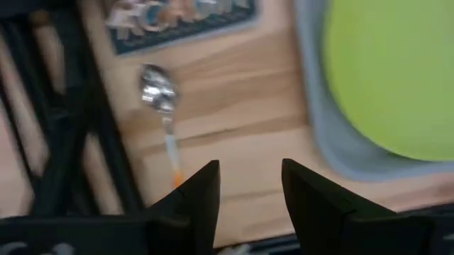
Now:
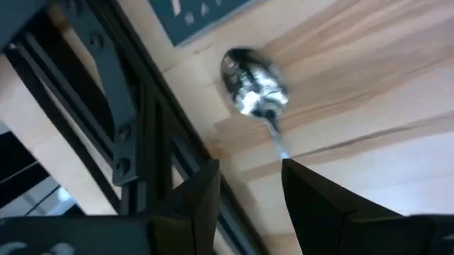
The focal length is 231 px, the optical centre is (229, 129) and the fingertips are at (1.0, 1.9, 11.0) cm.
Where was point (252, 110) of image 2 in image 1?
[155, 106]
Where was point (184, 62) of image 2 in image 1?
[119, 67]
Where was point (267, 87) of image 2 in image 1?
[167, 93]
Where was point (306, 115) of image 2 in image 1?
[188, 113]
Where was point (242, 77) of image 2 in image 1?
[153, 83]
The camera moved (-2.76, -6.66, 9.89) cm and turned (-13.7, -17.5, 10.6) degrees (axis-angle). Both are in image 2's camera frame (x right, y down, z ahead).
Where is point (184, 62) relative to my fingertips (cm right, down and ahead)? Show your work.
Match in image 1: (119, 67)
Lens distortion: small
Without the rotation = (119, 67) rotated by (13.7, 17.5, -10.6) degrees = (177, 28)
Parallax in y = 28 - 62 = -34 px
Pixels from centre = 28 - 129 = -101 px
Depth = (focal length · move down - pixels from centre · move ahead) / parallax = (231 · (-6.66) - (-101) · 9.89) / (-34) = (-1538.46 - (-998.89)) / (-34) = -539.57 / (-34) = 15.9 cm
Right of the camera = (x - centre x) · depth / focal length = (184 - 229) · 15.9 / 231 = -3.1 cm
Down from the camera = (y - centre y) · depth / focal length = (62 - 129) · 15.9 / 231 = -4.6 cm
From the fingertips = (right, down, depth) - fingertips = (-3.1, -4.6, 15.9) - (1.0, 1.9, 11.0) = (-4.1, -6.5, 4.9) cm
If I closed now, would that point be between the fingertips? no
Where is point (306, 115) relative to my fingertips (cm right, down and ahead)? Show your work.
Match in image 1: (188, 113)
Lens distortion: small
Without the rotation = (188, 113) rotated by (13.7, 17.5, -10.6) degrees = (251, 57)
Parallax in y = 57 - 115 = -58 px
Pixels from centre = 57 - 129 = -72 px
Depth = (focal length · move down - pixels from centre · move ahead) / parallax = (231 · (-6.66) - (-72) · 9.89) / (-58) = (-1538.46 - (-712.08)) / (-58) = -826.38 / (-58) = 14.2 cm
Right of the camera = (x - centre x) · depth / focal length = (306 - 229) · 14.2 / 231 = 4.7 cm
Down from the camera = (y - centre y) · depth / focal length = (115 - 129) · 14.2 / 231 = -0.9 cm
From the fingertips = (right, down, depth) - fingertips = (4.7, -0.9, 14.2) - (1.0, 1.9, 11.0) = (3.7, -2.8, 3.2) cm
If I closed now, would that point be between the fingertips? no
